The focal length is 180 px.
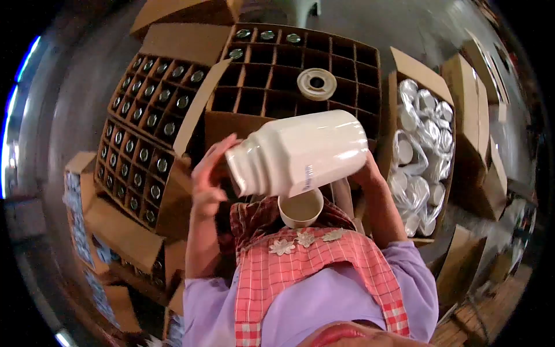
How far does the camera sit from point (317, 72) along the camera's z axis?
56.8 cm

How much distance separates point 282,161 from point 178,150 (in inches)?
17.03

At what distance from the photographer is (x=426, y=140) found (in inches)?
20.17

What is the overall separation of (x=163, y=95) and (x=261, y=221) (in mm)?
654

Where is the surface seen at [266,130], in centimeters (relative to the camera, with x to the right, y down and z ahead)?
(-1.2, -6.5, 25.8)

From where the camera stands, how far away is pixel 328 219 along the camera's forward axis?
402mm

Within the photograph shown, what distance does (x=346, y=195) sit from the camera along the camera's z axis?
427mm

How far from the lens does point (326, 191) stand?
407 millimetres

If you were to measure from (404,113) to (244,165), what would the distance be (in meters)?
0.67

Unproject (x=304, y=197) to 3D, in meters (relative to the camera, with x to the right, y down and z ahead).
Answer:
(0.070, 0.053, 0.416)

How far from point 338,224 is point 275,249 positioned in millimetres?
205

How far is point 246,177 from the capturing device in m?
0.25

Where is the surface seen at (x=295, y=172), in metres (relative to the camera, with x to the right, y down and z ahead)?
(0.028, -0.003, 0.248)

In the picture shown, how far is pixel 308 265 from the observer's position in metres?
0.25

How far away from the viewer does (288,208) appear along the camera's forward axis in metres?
0.42

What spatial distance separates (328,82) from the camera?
0.55 meters
